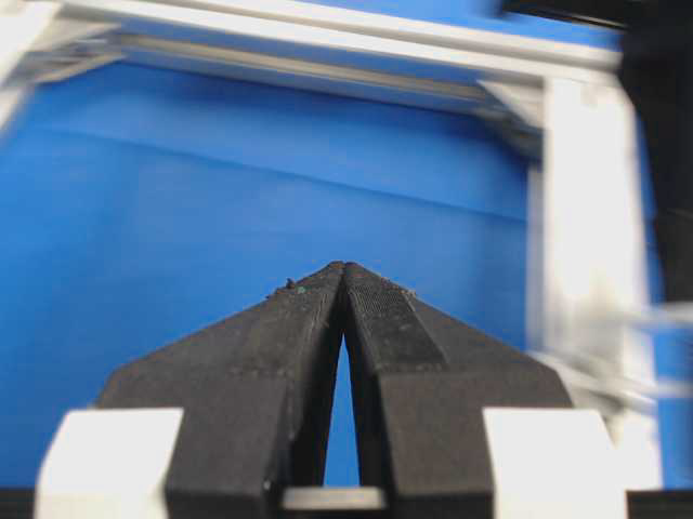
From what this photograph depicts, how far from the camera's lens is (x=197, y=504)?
0.199 ft

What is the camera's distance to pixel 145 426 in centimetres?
6.7

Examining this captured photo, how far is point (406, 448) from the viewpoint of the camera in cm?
6.5

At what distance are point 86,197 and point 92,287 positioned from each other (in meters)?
0.05

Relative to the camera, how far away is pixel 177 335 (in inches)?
9.76

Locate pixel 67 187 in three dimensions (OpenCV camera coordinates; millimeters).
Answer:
(-112, -28, 288)

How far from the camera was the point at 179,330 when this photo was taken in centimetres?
24.9

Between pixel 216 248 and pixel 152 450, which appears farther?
pixel 216 248

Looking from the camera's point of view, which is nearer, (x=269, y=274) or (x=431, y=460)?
(x=431, y=460)

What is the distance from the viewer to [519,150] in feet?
1.03

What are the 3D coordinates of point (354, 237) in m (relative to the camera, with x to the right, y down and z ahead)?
(0.008, -0.007, 0.281)

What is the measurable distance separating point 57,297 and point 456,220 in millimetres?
161

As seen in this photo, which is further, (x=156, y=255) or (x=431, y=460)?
(x=156, y=255)

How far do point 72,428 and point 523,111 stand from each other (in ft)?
0.88

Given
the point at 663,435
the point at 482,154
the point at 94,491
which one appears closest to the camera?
the point at 94,491

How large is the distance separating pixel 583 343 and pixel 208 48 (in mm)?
220

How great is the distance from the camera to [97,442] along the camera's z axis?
0.07 m

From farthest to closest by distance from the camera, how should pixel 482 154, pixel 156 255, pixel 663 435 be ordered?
pixel 482 154, pixel 156 255, pixel 663 435

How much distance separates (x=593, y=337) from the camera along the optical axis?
22.0 centimetres

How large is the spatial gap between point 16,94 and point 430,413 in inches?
11.85

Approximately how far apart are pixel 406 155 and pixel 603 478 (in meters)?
0.26

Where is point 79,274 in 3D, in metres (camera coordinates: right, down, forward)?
(-0.097, 0.007, 0.262)

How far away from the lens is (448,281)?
0.27m
